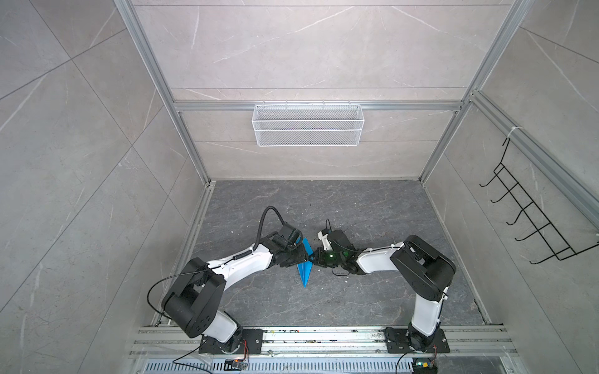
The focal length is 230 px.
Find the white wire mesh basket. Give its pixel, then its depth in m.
(284, 128), 1.030 m
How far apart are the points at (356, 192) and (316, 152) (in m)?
0.29
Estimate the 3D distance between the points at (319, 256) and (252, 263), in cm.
33.5
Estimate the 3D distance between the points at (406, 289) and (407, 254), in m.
0.43
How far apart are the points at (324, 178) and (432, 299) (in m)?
0.85
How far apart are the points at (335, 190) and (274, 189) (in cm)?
32.1
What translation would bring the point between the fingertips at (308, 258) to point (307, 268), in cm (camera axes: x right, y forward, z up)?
-0.3, -2.6, -3.3
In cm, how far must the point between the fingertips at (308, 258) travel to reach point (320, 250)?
11.0
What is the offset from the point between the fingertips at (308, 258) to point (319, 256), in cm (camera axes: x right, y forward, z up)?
4.0, -9.9, 3.2
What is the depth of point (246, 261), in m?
0.55
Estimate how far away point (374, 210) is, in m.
1.11
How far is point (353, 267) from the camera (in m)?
0.72
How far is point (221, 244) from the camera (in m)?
0.99
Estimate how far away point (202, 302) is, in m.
0.43
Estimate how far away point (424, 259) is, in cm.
56.8
